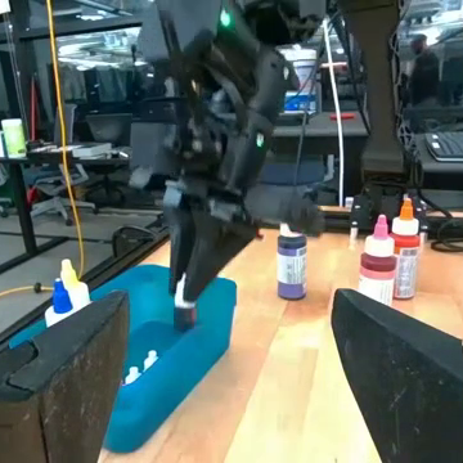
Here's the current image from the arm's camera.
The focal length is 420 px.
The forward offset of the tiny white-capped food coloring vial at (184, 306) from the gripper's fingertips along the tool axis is 21 cm.
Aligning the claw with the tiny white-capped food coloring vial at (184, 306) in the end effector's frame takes 2 cm left and 12 cm down.
